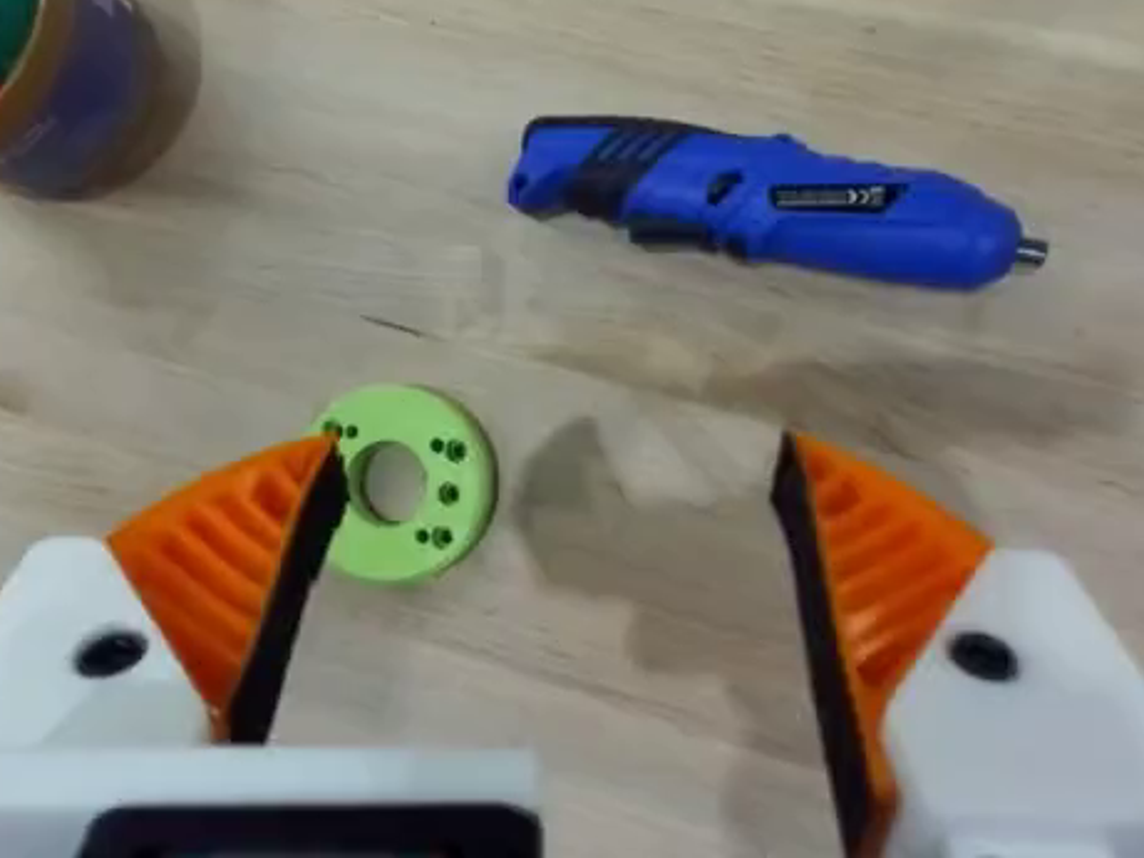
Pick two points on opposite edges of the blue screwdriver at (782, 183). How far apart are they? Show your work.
Actual size ~ 4.8 cm
Endpoints: (771, 261), (790, 136)
Size in the image = sqrt((790 - 771)**2 + (261 - 136)**2) = 126 px
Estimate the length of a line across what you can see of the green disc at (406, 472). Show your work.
Actual size ~ 8.6 cm
Endpoints: (397, 385), (419, 580)
Size in the image = sqrt((419 - 397)**2 + (580 - 385)**2) = 196 px
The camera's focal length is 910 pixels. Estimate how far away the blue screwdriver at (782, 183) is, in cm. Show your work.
Depth = focal length * actual size / size in the image = 910 * 4.8 / 126 = 34.7 cm
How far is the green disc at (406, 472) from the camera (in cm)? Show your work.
Depth = focal length * actual size / size in the image = 910 * 8.6 / 196 = 39.9 cm
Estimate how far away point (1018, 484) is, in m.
0.376
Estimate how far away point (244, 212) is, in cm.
44.5
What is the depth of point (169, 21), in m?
0.459
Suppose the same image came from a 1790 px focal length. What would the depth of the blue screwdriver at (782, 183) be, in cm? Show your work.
Depth = focal length * actual size / size in the image = 1790 * 4.8 / 126 = 68.2 cm
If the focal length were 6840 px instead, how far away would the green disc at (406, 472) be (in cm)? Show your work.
Depth = focal length * actual size / size in the image = 6840 * 8.6 / 196 = 300.1 cm
